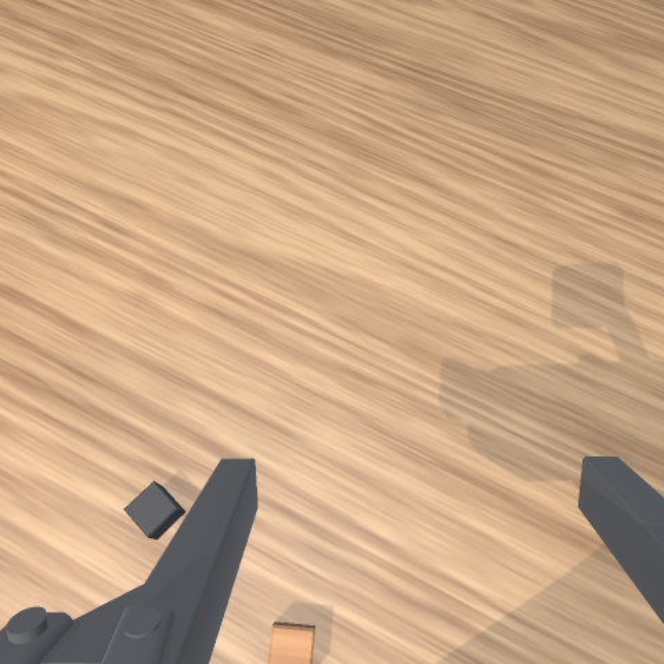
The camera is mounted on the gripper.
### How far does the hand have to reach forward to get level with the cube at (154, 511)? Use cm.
14.0 cm

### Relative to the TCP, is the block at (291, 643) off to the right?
no

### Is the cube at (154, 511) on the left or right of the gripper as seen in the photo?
left

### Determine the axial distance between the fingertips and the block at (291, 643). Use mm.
105 mm

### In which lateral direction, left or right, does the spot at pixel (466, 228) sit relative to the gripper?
right

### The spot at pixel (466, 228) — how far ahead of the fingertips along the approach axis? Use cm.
30.1 cm

